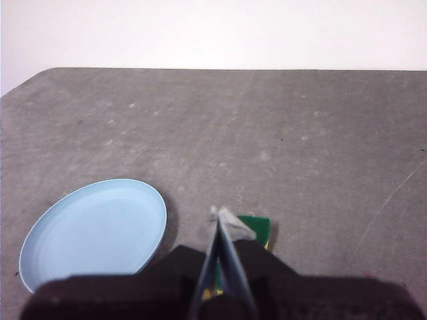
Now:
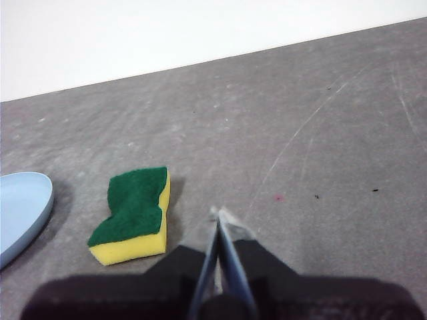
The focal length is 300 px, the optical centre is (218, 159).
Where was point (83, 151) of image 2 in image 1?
[178, 160]
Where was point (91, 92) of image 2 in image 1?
[174, 80]
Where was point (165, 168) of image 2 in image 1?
[267, 220]
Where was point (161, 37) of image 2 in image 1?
[252, 38]
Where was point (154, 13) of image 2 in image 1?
[251, 14]
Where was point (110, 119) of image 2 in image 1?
[199, 125]
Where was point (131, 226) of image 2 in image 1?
hidden
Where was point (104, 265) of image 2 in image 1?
hidden
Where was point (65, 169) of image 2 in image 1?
[165, 177]
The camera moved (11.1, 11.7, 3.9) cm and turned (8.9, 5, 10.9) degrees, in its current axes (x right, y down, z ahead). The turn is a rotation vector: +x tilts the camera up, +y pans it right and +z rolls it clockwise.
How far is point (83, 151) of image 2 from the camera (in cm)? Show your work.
Match in image 1: (178, 160)
Lens distortion: small
Without the rotation = (178, 160) rotated by (-8.9, -5, -10.9) degrees = (156, 218)
Parallax in x = 156 - 83 = 73 px
Pixels from centre = 156 - 218 = -62 px
Depth = (focal length * move right - pixels from centre * move ahead) / parallax = (300 * 11.1 - (-62) * 3.9) / 73 = (3330 - (-241.8)) / 73 = 3571.8 / 73 = 48.9 cm
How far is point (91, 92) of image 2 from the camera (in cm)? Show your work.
Match in image 1: (174, 80)
Lens distortion: small
Without the rotation = (174, 80) rotated by (-8.9, -5, -10.9) degrees = (139, 139)
Parallax in x = 139 - 91 = 48 px
Pixels from centre = 139 - 218 = -79 px
Depth = (focal length * move right - pixels from centre * move ahead) / parallax = (300 * 11.1 - (-79) * 3.9) / 48 = (3330 - (-308.1)) / 48 = 3638.1 / 48 = 75.8 cm
